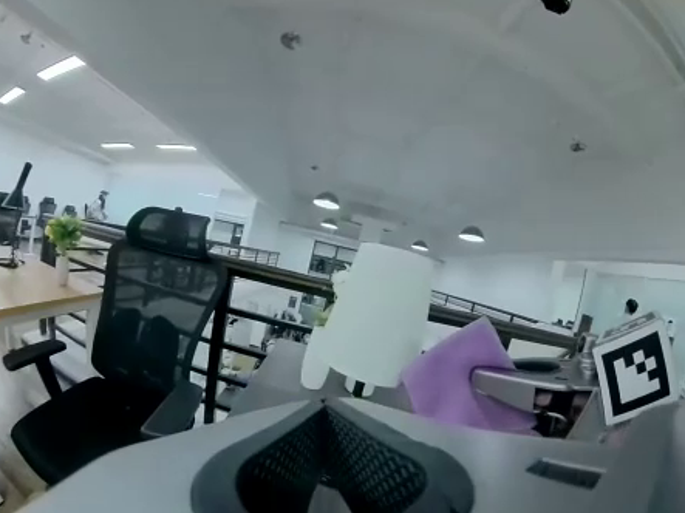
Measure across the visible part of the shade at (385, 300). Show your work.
True size ≈ 17.2 cm
Edge pixels: (359, 379), (402, 250)
Size in pixels = √((402 − 359)² + (379 − 250)²) = 136 px
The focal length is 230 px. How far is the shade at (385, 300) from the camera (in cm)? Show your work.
Depth = focal length × true size ÷ size in pixels = 230 × 17.2 ÷ 136 = 29.1 cm
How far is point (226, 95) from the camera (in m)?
2.26
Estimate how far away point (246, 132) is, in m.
3.08
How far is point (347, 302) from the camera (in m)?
0.31
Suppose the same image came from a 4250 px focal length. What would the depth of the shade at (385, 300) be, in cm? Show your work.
Depth = focal length × true size ÷ size in pixels = 4250 × 17.2 ÷ 136 = 537.5 cm
